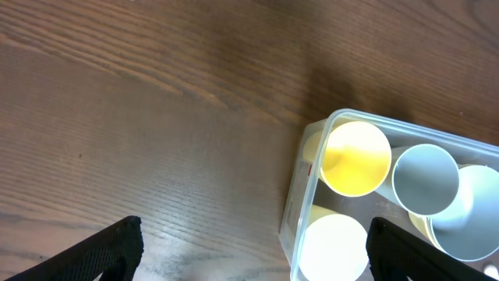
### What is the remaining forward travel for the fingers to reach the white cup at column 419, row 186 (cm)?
17.2 cm

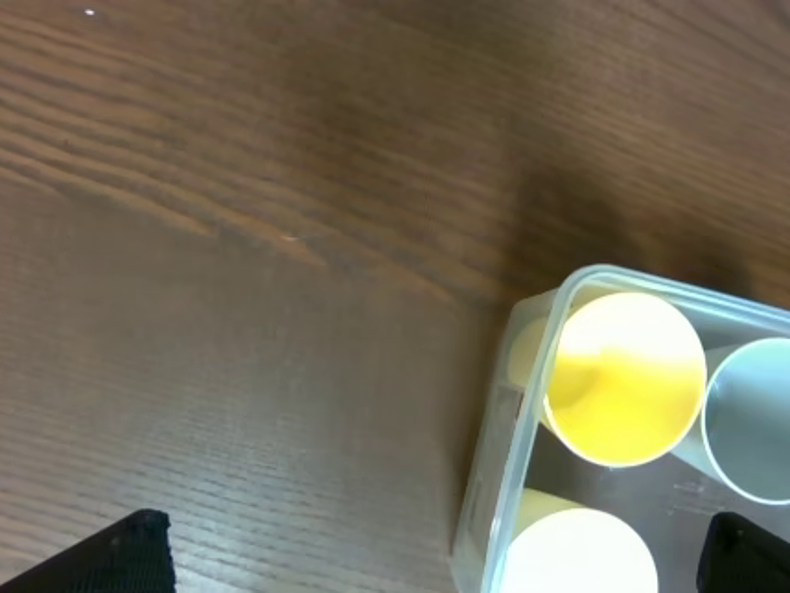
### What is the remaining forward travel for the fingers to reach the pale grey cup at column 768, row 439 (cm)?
18.5 cm

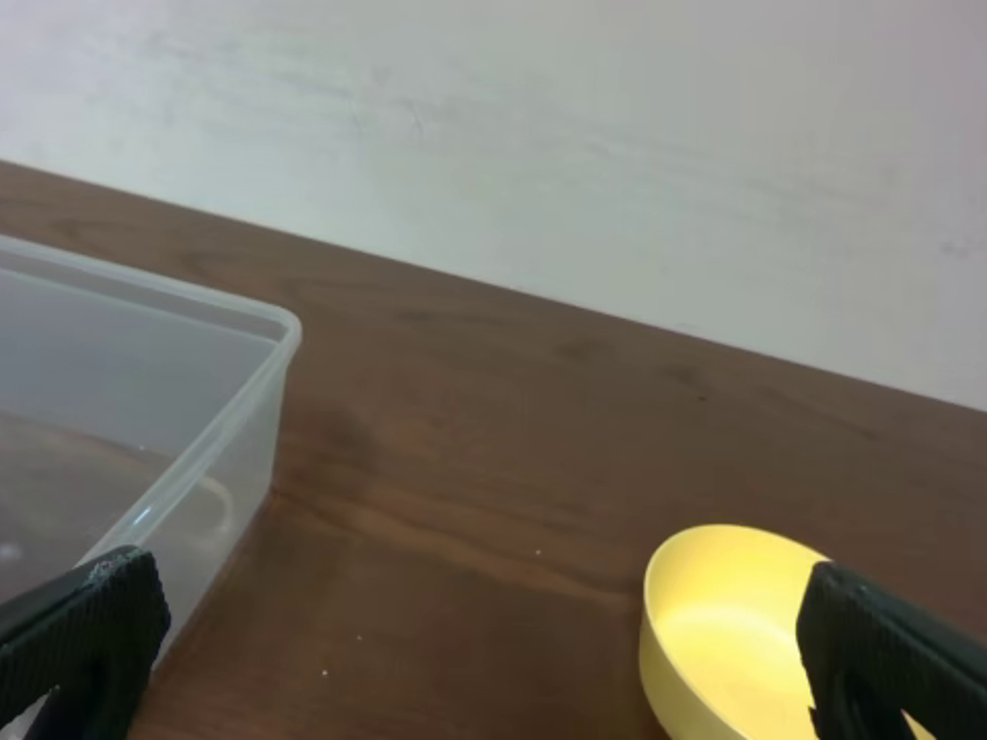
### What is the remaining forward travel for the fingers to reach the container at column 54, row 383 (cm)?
23.0 cm

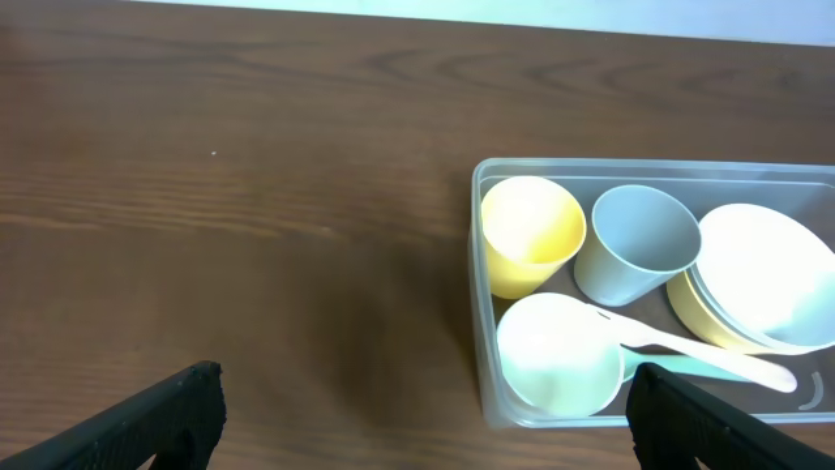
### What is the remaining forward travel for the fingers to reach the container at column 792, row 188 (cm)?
25.4 cm

